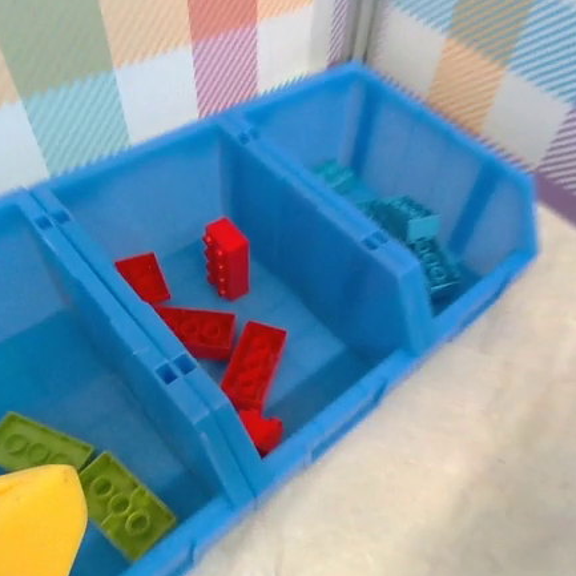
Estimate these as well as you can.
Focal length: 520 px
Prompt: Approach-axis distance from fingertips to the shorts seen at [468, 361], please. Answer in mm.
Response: not in frame

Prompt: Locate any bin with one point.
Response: [359, 261]

